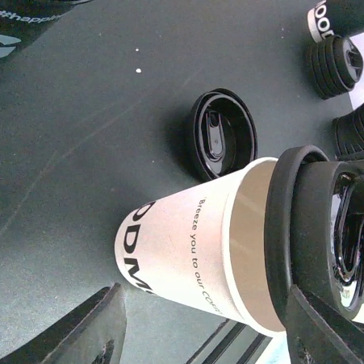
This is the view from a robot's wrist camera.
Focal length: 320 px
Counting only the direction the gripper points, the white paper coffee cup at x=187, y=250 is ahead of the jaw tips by 5.2 centimeters.
